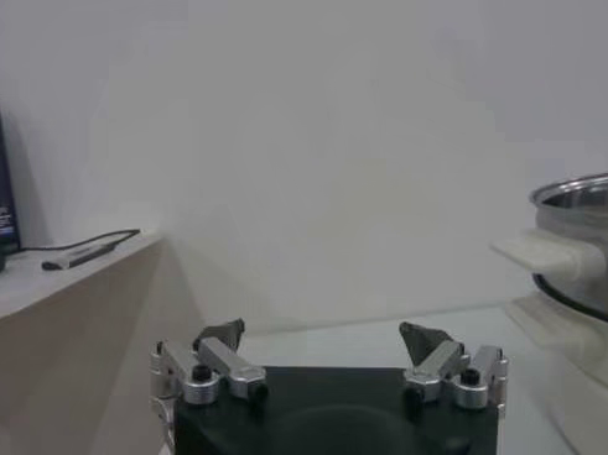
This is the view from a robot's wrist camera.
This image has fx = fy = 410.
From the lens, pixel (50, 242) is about 28.3 inches away.
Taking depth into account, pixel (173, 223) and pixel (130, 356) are 10.3 inches apart.
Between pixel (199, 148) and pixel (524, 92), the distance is 20.1 inches.
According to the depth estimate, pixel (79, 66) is 26.4 inches from the camera.
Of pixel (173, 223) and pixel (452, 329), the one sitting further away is pixel (173, 223).
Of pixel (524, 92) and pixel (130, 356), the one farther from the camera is pixel (130, 356).
